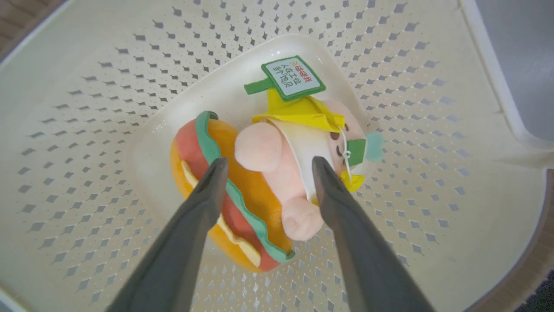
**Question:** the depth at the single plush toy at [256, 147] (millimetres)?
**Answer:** Maybe 146 mm.

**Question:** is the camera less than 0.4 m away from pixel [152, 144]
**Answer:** Yes.

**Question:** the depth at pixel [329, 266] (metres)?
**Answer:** Around 0.186 m.

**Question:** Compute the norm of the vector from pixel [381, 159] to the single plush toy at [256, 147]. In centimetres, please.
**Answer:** 13.9 cm or so.

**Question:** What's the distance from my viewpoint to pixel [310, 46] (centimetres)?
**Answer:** The depth is 20.4 cm.

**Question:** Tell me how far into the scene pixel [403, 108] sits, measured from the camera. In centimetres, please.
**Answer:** The depth is 16.7 cm.

